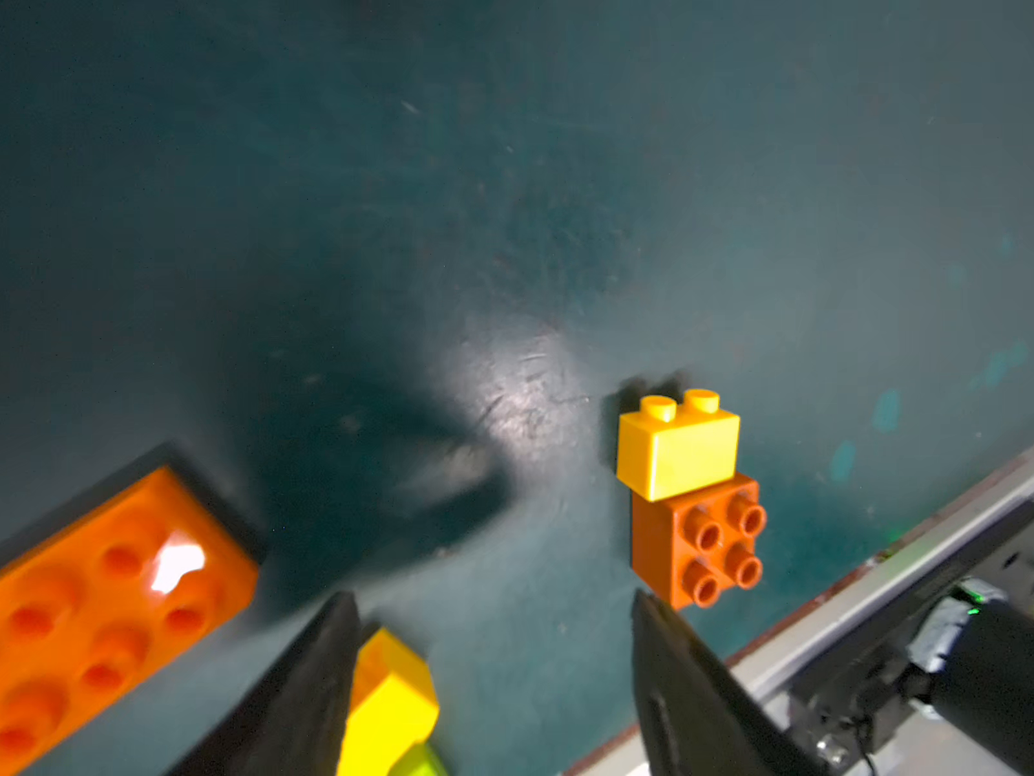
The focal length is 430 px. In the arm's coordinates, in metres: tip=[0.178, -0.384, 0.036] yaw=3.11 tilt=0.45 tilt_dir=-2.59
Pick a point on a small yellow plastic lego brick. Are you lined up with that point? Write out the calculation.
Small yellow plastic lego brick: pixel (391, 700)
Where the gripper would land: (464, 554)
Gap right in the image ~ -0.022 m
Gap up in the image ~ -0.022 m
Image right, in the arm's axes = (cos(yaw), sin(yaw)) = (cos(3.11), sin(3.11)) = (-1.000, 0.032)
Image up, in the arm's axes = (-sin(yaw), cos(yaw)) = (-0.032, -1.000)
Move = gap right * image right + gap up * image up = -0.022 * (-1.000, 0.032) + (-0.022) * (-0.032, -1.000) = (0.023, 0.021) m
New position = tip + move = (0.178, -0.384) + (0.023, 0.021) = (0.201, -0.363) m
Length of the move = sqrt(0.023**2 + 0.021**2) = 0.031 m
Lined up (within 0.02 m)? 0.031 >= 0.02, so no
